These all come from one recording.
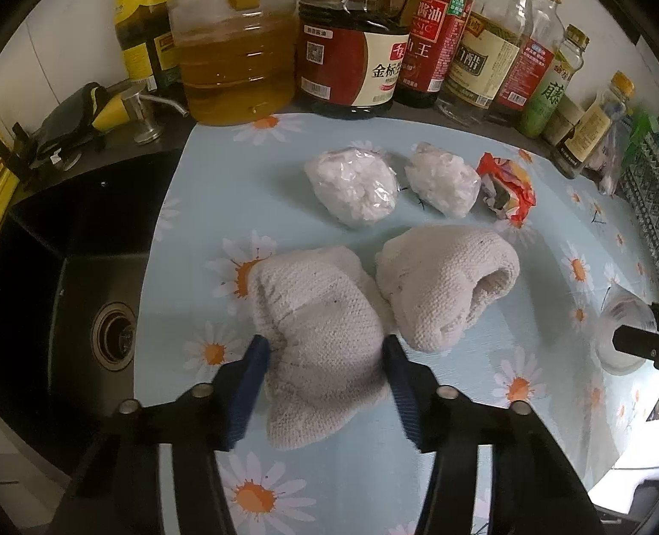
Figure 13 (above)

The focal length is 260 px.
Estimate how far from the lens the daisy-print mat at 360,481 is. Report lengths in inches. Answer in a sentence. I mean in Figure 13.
Measured from the camera, the daisy-print mat at 360,481 is 4.4 inches away.
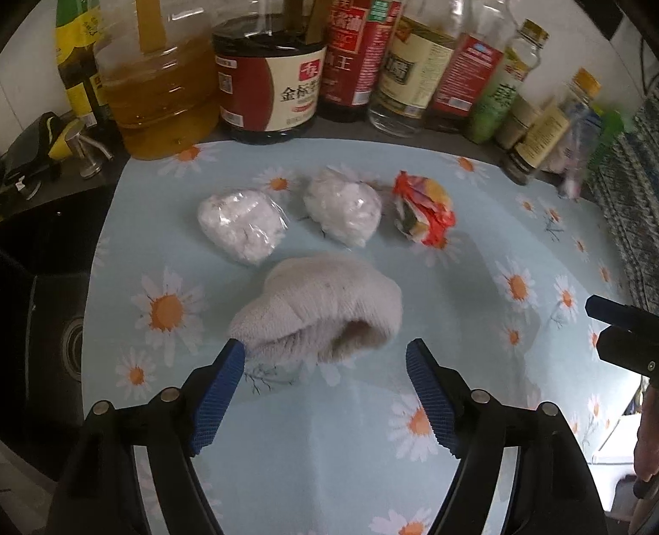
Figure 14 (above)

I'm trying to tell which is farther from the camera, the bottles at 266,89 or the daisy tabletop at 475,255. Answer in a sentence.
From the camera's viewpoint, the farther of the bottles at 266,89 and the daisy tabletop at 475,255 is the daisy tabletop.
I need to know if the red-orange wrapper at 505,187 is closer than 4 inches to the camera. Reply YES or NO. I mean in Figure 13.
NO
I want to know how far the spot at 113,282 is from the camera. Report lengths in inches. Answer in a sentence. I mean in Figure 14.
The spot at 113,282 has a depth from the camera of 6.1 inches.
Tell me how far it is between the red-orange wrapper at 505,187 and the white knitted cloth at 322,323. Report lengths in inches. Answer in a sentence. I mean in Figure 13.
distance from the red-orange wrapper at 505,187 to the white knitted cloth at 322,323 is roughly 6.8 inches
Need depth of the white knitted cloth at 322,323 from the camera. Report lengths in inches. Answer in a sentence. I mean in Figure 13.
Seen from the camera, the white knitted cloth at 322,323 lies at a depth of 4.0 inches.
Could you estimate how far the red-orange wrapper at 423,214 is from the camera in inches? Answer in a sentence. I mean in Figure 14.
The distance from the camera to the red-orange wrapper at 423,214 is 7.1 inches.
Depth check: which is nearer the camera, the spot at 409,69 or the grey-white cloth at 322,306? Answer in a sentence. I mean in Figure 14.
Looking at the spot at 409,69 and the grey-white cloth at 322,306, the camera sits closer to the grey-white cloth at 322,306.
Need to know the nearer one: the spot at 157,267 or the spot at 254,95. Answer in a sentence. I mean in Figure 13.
Of the spot at 157,267 and the spot at 254,95, the camera is closer to the spot at 157,267.
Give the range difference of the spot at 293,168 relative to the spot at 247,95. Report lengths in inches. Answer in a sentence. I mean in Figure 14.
The front-to-back separation from the spot at 247,95 back to the spot at 293,168 is 1.8 inches.
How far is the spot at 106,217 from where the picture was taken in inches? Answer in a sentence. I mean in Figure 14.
As far as I can tell, the spot at 106,217 is 6.8 inches from the camera.
